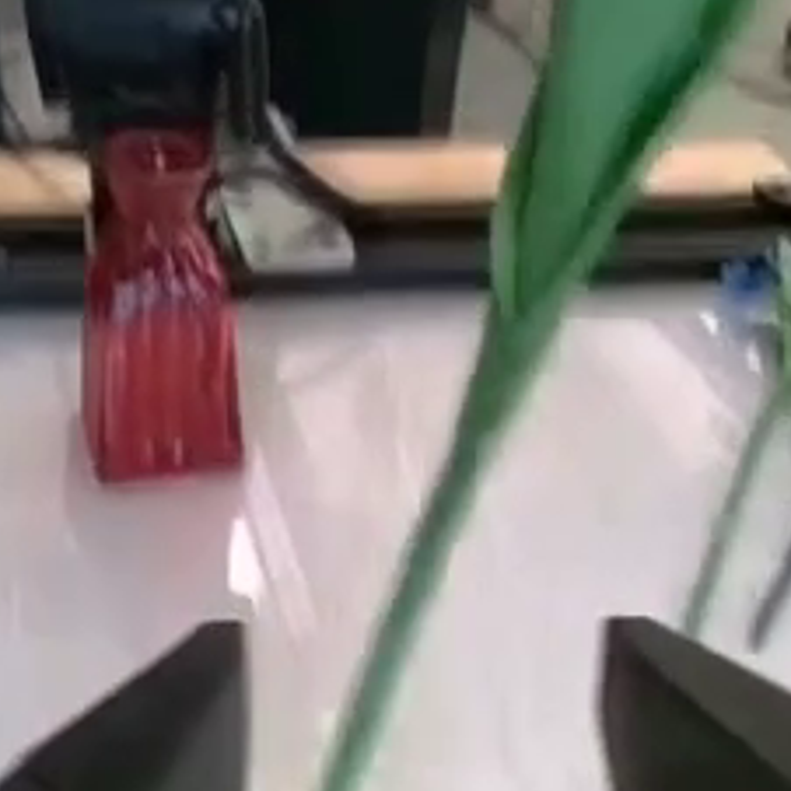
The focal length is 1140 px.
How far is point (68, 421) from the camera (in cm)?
43.6
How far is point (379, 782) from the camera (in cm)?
30.5
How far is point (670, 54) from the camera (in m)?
0.088
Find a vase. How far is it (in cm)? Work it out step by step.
Location: (162, 432)
Edges: (142, 133), (165, 475)
Size in pixels = sqrt((165 - 142)^2 + (475 - 133)^2) = 343 px
Actual size: about 11.5 cm
Depth = focal length * actual size / size in pixels = 1140 * 11.5 / 343 = 38.2 cm
